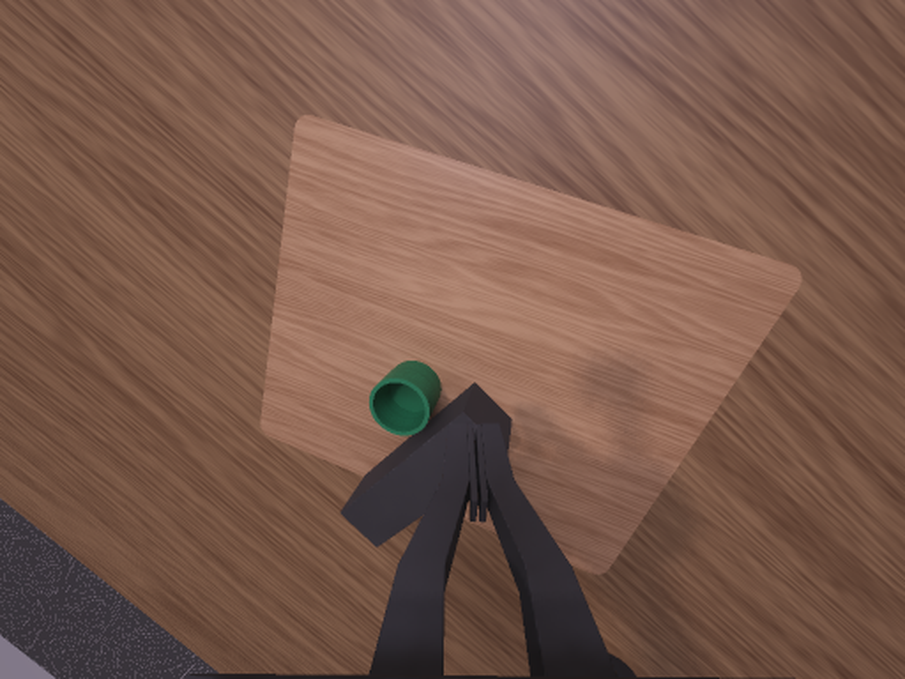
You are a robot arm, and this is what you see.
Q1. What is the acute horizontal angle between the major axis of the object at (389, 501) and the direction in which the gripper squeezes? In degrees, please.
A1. 47°.

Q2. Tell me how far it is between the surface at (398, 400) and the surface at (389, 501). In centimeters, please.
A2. 7 centimeters.

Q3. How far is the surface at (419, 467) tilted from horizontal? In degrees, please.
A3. 0°.

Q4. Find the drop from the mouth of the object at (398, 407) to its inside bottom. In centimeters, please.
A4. 3 centimeters.

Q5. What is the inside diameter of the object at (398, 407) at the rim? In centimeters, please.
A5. 4 centimeters.

